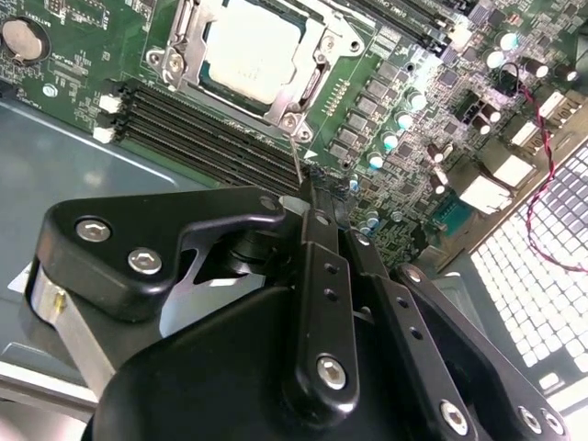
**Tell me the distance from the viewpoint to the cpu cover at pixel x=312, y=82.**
That's 197 millimetres.

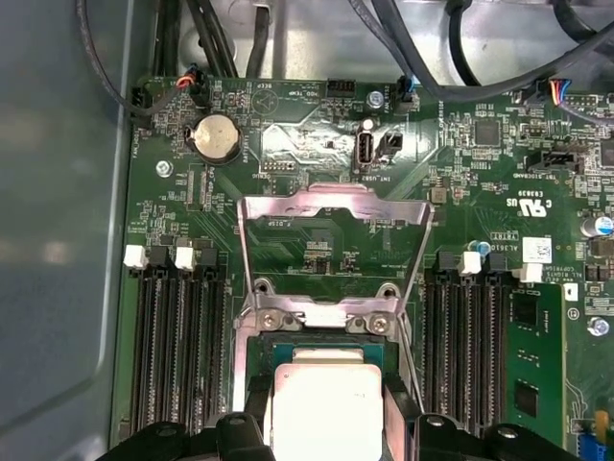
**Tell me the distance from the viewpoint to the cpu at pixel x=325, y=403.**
That's 144 millimetres.

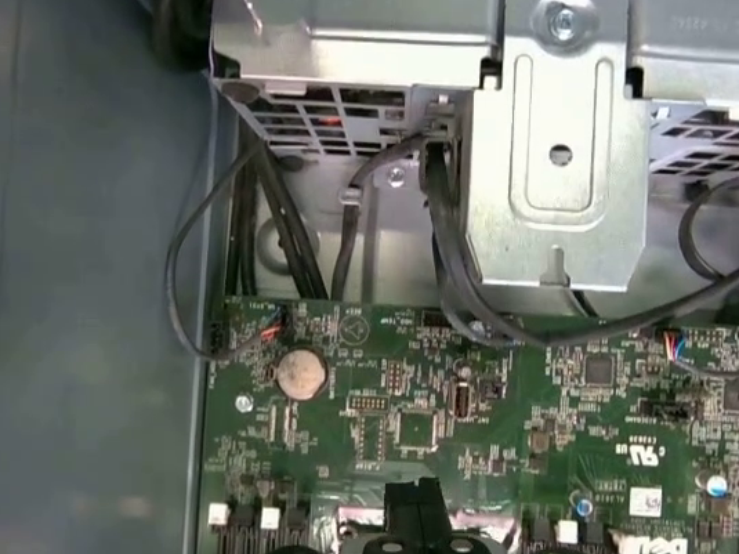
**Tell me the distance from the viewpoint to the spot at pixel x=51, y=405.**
That's 130 millimetres.

